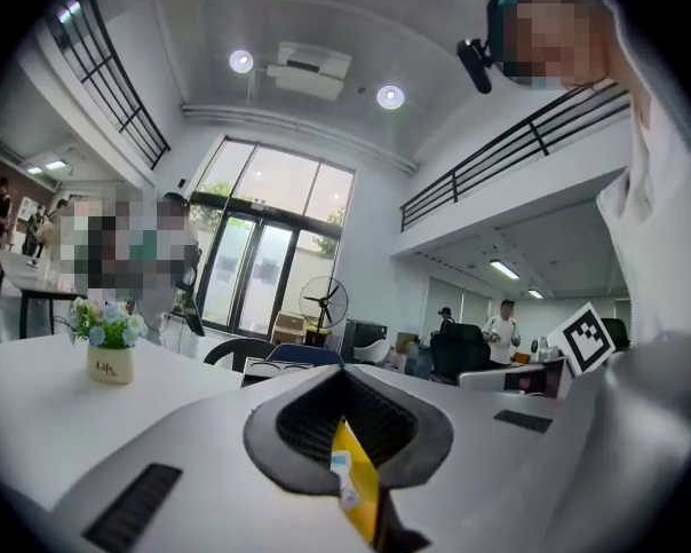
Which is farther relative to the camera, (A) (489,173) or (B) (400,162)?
(B) (400,162)

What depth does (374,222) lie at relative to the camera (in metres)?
3.853

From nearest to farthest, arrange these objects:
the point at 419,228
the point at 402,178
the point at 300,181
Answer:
the point at 419,228 → the point at 300,181 → the point at 402,178

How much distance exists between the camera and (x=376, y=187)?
4.013 metres

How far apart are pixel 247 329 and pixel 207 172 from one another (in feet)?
11.987

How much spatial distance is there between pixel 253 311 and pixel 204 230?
2.001 m

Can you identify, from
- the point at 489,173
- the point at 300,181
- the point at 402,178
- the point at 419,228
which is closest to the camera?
the point at 489,173

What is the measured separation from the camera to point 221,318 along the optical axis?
2.858 m

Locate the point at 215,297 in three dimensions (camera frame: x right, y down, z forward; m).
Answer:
(-2.529, 0.394, 2.870)

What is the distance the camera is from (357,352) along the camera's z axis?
171.7 cm

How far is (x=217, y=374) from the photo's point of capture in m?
0.401

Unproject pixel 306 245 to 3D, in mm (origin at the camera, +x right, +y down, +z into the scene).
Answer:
(-831, -655, 3555)

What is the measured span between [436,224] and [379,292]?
178.1 centimetres

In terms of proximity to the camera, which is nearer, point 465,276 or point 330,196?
point 330,196

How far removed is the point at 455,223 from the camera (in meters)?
2.174

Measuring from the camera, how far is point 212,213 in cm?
298.5

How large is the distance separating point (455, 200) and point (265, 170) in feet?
13.014

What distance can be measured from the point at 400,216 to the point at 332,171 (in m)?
2.054

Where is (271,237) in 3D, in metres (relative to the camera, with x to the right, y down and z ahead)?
(-1.520, -0.810, 3.354)

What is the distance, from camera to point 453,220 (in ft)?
7.303

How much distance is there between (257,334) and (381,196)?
13.683 ft

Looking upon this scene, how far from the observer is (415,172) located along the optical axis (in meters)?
3.916
